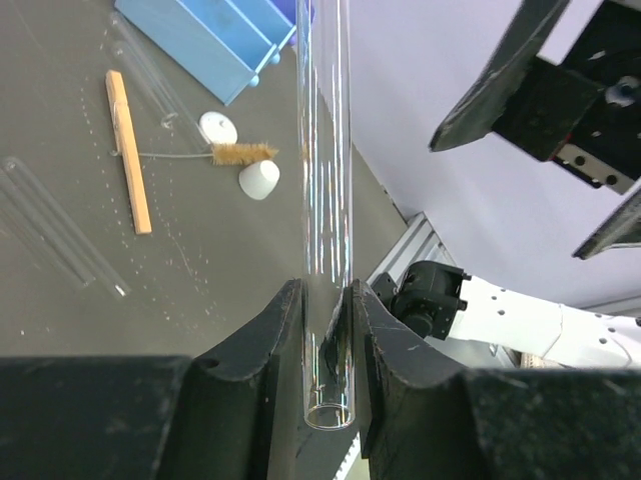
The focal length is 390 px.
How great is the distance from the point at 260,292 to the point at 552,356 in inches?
12.98

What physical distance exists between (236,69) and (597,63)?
0.383m

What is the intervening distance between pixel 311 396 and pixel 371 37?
2.230 ft

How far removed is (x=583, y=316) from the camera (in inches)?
16.68

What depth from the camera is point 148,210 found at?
15.55 inches

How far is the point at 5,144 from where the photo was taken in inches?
12.94

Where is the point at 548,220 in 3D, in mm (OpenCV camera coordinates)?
(388, -35, 676)

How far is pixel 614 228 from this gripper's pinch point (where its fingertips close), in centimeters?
12.0

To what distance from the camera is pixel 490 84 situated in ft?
0.648

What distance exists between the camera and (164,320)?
1.206 ft

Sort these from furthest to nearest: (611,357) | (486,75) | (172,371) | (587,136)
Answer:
(611,357) > (587,136) > (486,75) > (172,371)

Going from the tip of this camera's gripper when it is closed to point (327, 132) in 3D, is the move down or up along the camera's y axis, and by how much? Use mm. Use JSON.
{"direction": "up", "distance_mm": 54}

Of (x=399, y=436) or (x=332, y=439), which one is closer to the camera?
(x=399, y=436)

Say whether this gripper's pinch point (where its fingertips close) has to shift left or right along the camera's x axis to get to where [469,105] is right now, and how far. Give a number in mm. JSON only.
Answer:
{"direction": "right", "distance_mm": 72}

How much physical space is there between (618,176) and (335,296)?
0.193 meters

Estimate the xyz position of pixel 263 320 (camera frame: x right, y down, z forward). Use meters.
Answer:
(-0.016, 0.021, 0.102)

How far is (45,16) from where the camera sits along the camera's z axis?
0.393 meters

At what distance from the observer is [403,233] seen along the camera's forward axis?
711 millimetres

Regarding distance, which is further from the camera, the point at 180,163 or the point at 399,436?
the point at 180,163

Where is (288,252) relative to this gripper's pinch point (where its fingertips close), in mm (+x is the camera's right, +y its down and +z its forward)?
(-48, -4, 355)

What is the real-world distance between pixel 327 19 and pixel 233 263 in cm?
35.0

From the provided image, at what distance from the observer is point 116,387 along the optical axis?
0.108 feet

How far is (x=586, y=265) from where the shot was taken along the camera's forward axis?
2.236ft

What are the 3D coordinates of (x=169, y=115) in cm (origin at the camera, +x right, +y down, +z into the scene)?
(-18.1, -14.6, 45.2)

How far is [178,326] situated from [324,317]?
0.954 feet

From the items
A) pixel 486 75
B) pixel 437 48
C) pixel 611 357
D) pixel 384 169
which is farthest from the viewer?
pixel 384 169

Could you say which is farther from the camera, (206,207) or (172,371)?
(206,207)
